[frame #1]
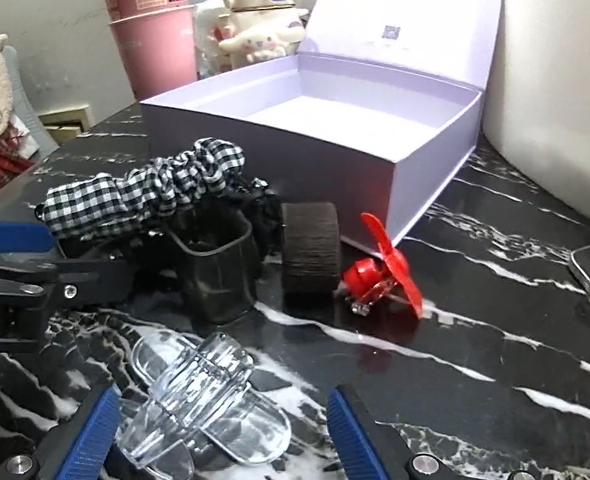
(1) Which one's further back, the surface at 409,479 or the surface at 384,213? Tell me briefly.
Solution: It would be the surface at 384,213.
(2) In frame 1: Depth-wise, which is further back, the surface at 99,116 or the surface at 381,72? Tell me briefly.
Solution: The surface at 99,116, by depth.
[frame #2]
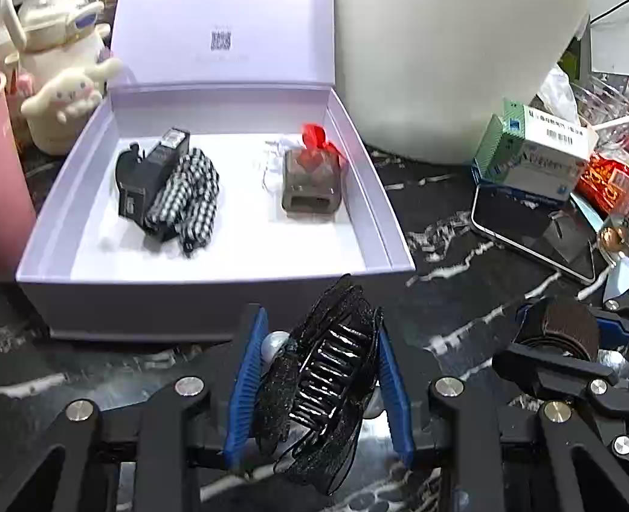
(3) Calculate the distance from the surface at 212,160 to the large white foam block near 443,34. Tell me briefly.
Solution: Roughly 24.4 cm.
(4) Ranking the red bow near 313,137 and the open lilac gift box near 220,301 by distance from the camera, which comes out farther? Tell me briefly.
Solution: The red bow lies farther out.
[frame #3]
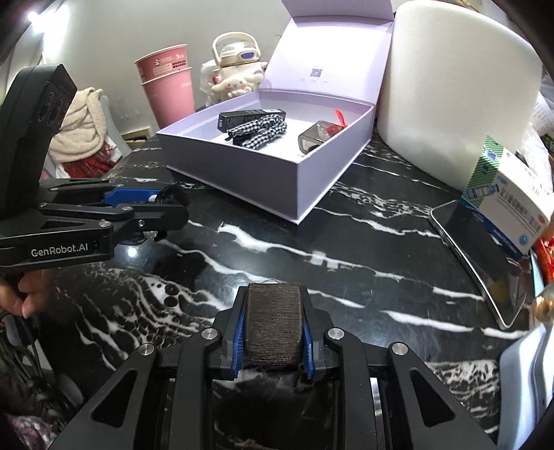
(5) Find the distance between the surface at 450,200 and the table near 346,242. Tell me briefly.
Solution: Approximately 16.5 cm.
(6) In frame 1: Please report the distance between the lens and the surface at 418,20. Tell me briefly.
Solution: About 33.9 cm from the camera.
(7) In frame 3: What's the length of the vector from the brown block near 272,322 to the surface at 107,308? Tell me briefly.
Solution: roughly 15.4 cm
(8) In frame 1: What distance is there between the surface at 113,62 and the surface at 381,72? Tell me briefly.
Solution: Around 73.6 cm.
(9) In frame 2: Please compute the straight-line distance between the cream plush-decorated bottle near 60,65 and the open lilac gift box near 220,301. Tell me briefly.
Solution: roughly 25.2 cm
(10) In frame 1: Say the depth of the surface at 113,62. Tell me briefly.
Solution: 78.3 cm or so.
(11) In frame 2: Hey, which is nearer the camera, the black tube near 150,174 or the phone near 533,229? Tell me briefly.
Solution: Should be the black tube.
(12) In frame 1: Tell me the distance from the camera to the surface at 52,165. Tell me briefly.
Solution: That's 33.8 cm.
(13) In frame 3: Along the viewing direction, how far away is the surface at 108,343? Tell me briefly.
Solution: It's about 11.6 cm away.
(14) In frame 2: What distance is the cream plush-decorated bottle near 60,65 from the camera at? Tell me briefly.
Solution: I'd say 23.0 cm.
